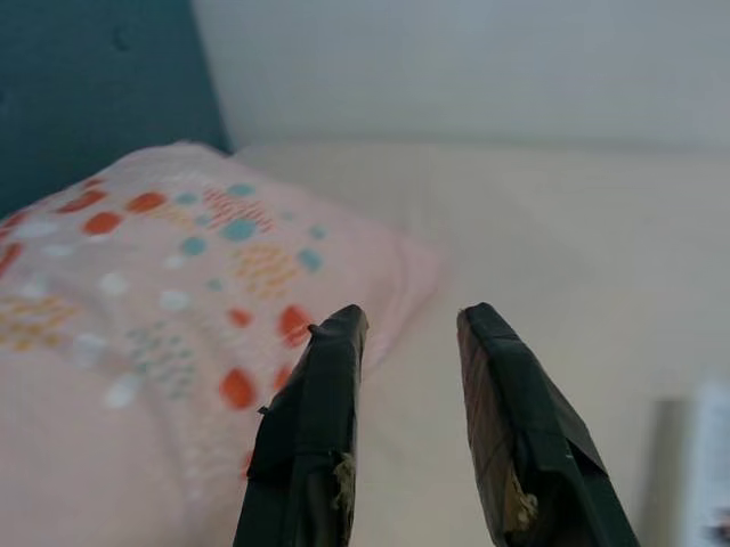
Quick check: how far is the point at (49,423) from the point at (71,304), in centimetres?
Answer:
Roughly 8.5 centimetres in a straight line.
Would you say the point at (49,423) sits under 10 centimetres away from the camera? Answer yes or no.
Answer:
No.
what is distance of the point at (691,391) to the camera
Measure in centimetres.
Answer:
Approximately 42.7 centimetres.
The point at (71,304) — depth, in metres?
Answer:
Looks like 0.328 metres.
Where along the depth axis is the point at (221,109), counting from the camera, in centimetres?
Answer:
Approximately 89.1 centimetres.
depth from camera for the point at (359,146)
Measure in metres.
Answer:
About 0.890 metres.
